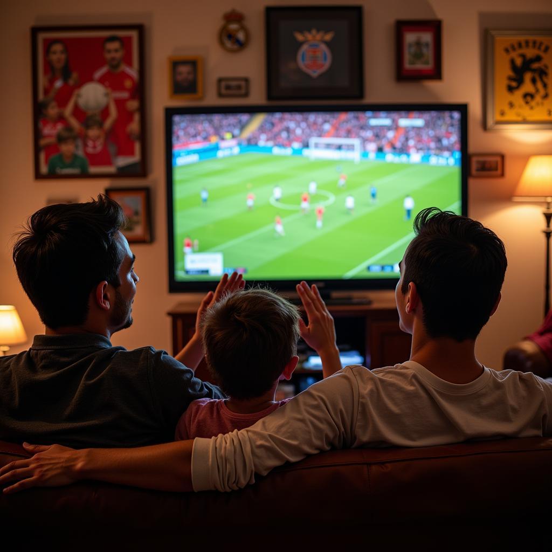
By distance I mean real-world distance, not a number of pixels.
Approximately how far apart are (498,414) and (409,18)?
11.6ft

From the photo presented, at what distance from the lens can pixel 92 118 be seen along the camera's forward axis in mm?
4004

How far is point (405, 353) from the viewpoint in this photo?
12.0 feet

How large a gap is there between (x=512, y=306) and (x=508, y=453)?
3430 mm

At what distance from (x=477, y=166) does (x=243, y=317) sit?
3.37m

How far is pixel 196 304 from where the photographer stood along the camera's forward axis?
12.9ft

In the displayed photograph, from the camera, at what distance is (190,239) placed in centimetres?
392

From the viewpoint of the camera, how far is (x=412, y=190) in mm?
3910

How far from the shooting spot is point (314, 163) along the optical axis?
3.90 metres

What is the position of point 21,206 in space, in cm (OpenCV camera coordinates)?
(-175, -48, 405)

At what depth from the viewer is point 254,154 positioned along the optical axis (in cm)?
390

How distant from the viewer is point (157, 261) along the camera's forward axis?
408 cm

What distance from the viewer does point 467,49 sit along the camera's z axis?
401 cm

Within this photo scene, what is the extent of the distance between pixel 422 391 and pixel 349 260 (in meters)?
2.88

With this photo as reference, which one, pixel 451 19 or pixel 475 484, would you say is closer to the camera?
pixel 475 484

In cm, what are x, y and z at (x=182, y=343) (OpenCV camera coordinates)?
(-58, 42, 362)

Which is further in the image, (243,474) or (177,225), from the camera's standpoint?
(177,225)

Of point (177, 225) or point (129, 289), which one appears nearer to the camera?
point (129, 289)

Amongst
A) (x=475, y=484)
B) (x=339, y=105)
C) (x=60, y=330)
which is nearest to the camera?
(x=475, y=484)

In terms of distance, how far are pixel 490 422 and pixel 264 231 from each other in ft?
9.65

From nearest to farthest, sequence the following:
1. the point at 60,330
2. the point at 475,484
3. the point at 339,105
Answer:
the point at 475,484
the point at 60,330
the point at 339,105

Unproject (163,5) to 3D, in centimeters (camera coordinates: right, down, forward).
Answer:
(-76, -182, 396)

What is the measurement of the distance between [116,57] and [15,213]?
1.27 metres
